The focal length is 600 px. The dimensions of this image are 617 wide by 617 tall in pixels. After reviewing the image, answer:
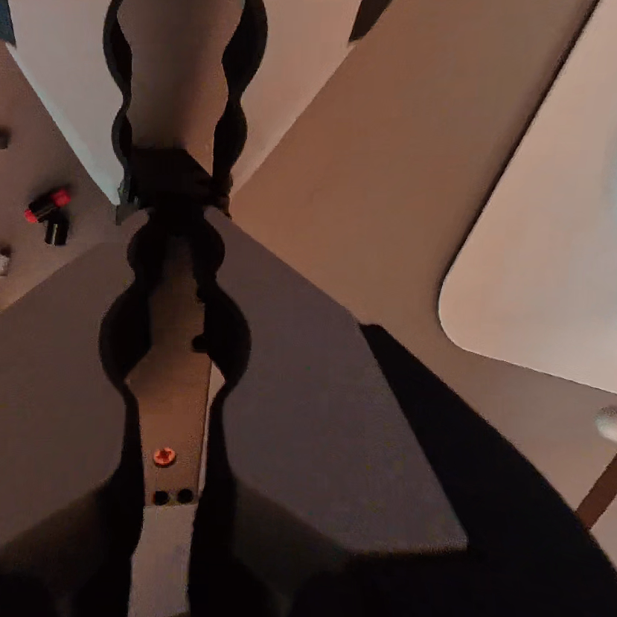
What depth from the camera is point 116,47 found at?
11.9 centimetres

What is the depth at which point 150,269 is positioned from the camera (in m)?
0.119

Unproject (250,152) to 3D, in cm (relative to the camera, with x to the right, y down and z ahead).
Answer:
(-1.6, -4.0, 14.8)

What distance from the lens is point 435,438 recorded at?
83mm

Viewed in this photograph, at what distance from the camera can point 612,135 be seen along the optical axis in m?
0.261

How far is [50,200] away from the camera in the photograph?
183 millimetres

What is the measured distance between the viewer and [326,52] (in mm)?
129

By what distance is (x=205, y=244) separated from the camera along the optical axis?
119mm

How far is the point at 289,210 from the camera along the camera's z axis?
0.226 metres

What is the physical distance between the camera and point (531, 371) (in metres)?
0.311

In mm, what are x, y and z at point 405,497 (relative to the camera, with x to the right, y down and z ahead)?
(10, 21, 75)
